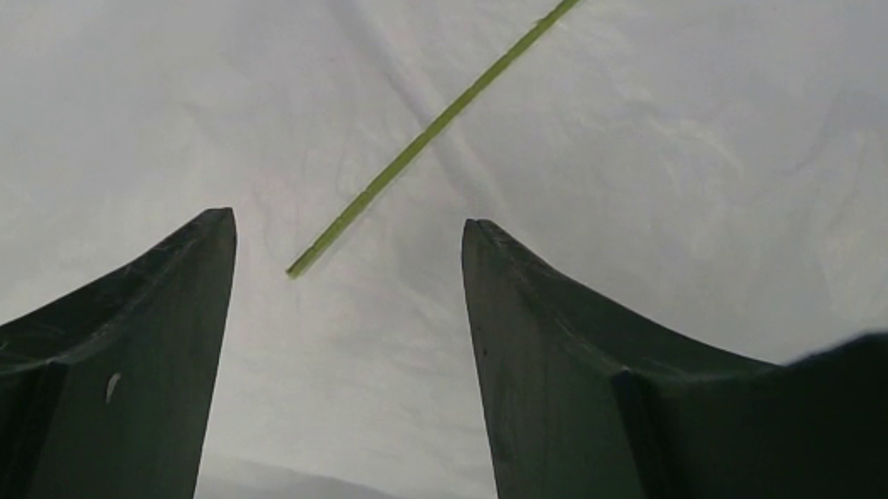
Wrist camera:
### Quick sanity check: is the paper located at [236, 11] closer than 11 centimetres to the end effector tips? Return a boolean.
False

